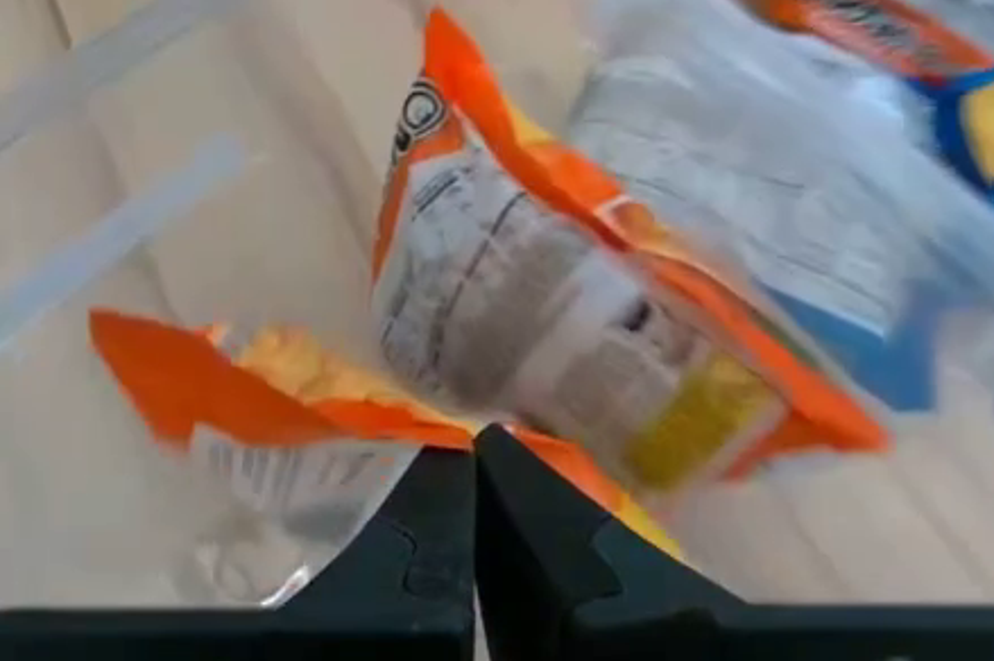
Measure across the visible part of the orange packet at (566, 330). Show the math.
Real size ≈ 5.6 cm
Edge pixels: (496, 408), (662, 225)
Size in the image = √((662 - 496)² + (408 - 225)²) = 247 px
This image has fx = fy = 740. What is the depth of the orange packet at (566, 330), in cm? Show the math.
Distance from the camera = focal length · real size / size in the image = 740 · 5.6 / 247 = 16.8 cm
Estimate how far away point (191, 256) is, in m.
0.287
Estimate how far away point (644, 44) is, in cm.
28.6
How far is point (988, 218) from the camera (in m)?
0.240
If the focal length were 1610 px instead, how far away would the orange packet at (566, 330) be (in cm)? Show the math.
Distance from the camera = focal length · real size / size in the image = 1610 · 5.6 / 247 = 36.5 cm
